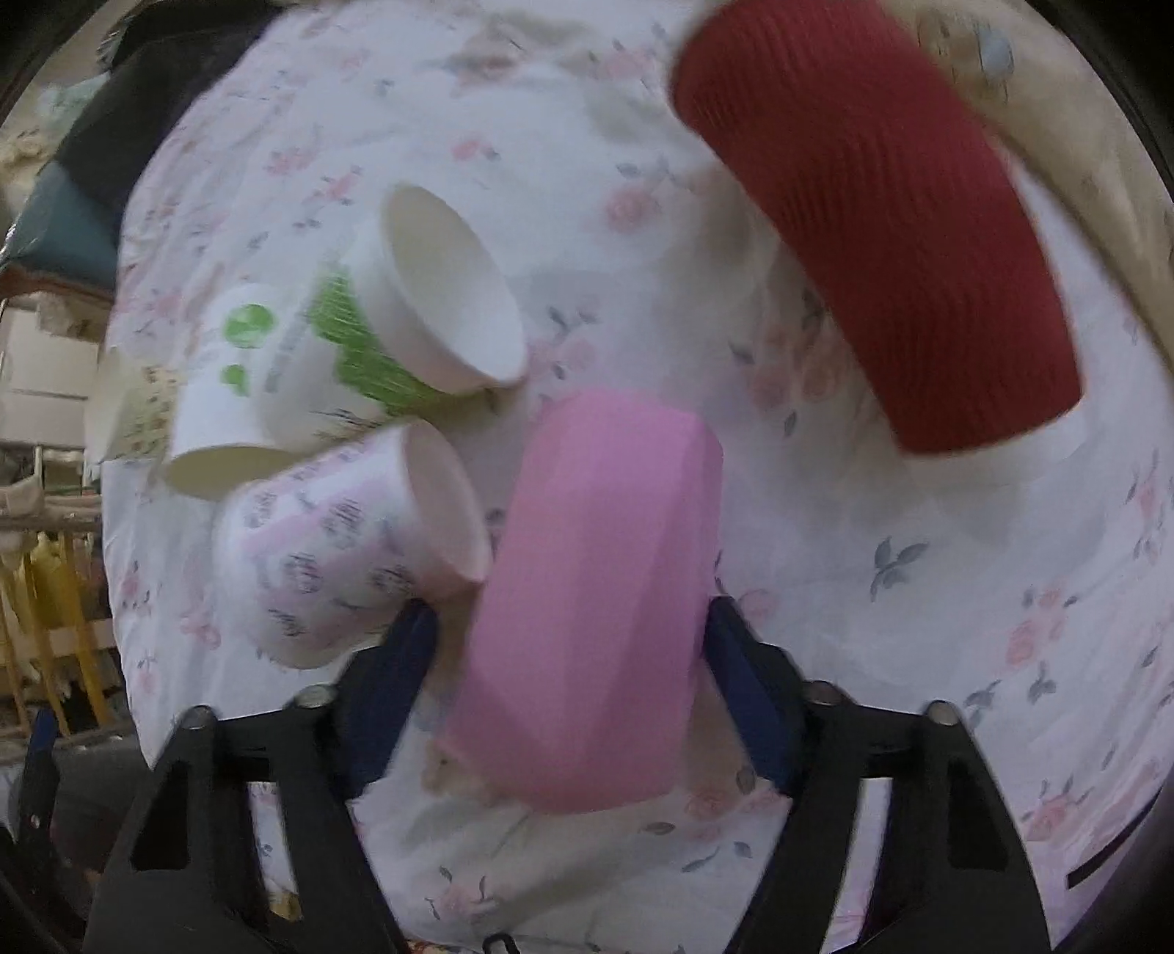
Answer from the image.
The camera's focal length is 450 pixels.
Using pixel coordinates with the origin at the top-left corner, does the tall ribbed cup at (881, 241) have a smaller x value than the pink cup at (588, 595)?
no
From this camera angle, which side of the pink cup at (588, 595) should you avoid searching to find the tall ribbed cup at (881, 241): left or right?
left
